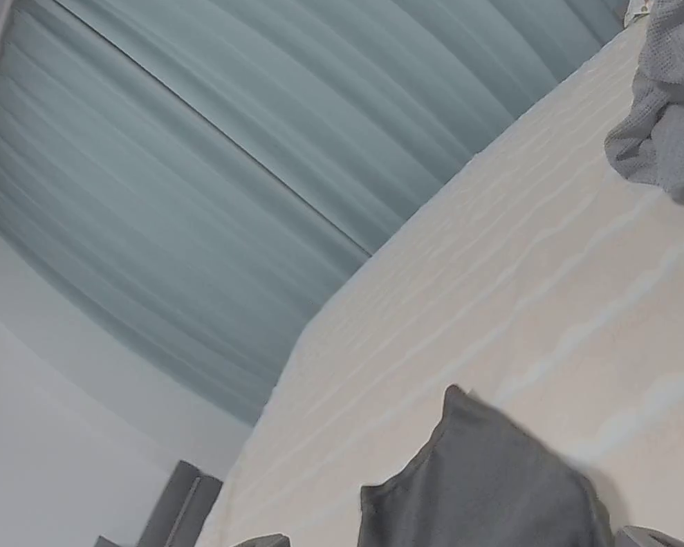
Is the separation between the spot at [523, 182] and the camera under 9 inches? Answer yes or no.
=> no
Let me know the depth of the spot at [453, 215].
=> 28.7 inches
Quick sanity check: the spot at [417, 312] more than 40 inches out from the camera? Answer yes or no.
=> no
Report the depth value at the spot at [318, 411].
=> 22.9 inches
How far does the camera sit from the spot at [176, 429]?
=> 84.7 inches
